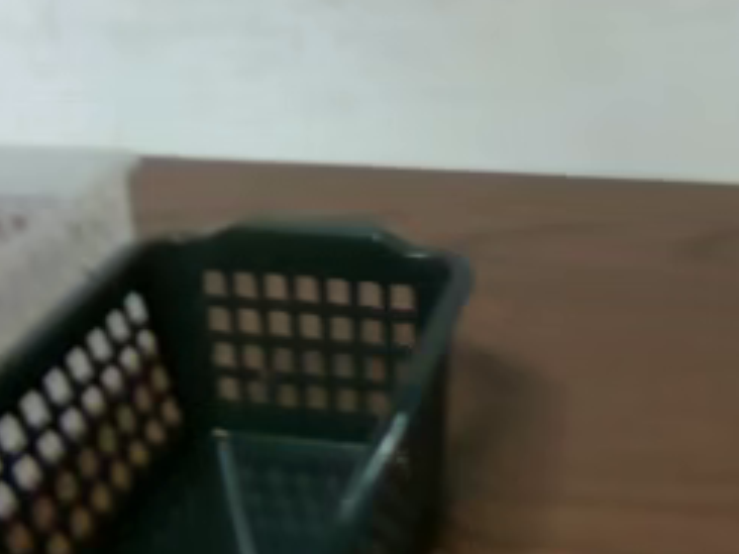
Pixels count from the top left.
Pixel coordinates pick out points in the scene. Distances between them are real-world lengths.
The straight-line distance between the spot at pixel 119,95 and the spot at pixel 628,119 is 13 inches.
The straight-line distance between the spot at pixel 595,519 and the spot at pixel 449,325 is 4 inches.
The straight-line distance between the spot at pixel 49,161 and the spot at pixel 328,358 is 6 inches.
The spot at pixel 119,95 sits 26 inches from the camera.
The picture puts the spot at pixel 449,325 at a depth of 12 inches.
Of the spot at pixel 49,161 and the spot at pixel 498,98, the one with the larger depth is the spot at pixel 498,98.
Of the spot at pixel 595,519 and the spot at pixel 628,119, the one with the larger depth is the spot at pixel 628,119.
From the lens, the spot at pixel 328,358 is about 15 inches away.
